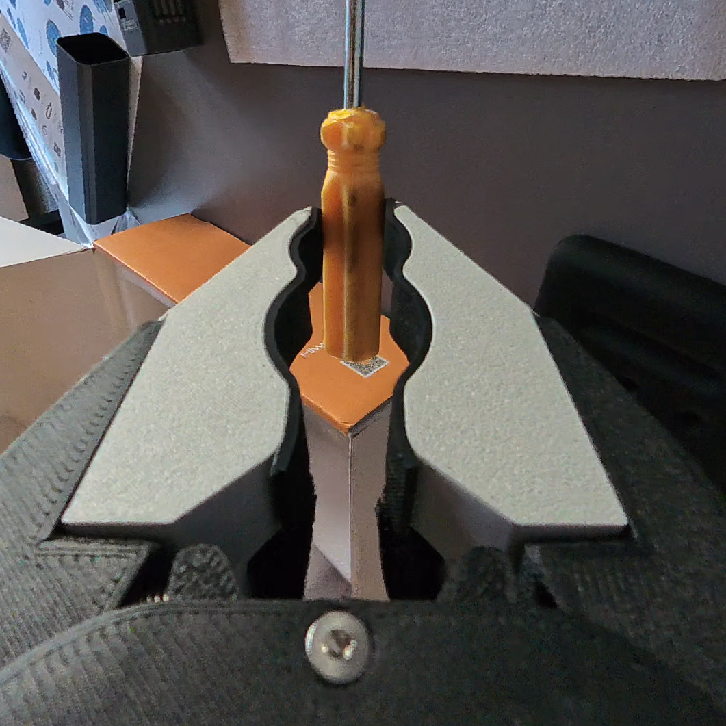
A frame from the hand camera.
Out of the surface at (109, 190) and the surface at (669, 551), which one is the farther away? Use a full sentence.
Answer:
Comparing how far the surface at (109, 190) and the surface at (669, 551) are from the camera, the farther is the surface at (109, 190).
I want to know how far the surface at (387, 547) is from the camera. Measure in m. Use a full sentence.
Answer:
The distance between the lens and the surface at (387, 547) is 0.318 m.
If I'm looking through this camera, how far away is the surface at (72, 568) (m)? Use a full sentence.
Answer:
From the lens, the surface at (72, 568) is about 0.065 m away.
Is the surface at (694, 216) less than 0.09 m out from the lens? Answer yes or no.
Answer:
No.
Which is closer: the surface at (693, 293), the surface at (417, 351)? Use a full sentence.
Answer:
In the comparison between the surface at (693, 293) and the surface at (417, 351), the closer to the camera is the surface at (417, 351).
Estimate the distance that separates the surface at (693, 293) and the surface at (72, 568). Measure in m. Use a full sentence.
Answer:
The real-world distance between the surface at (693, 293) and the surface at (72, 568) is approximately 0.208 m.
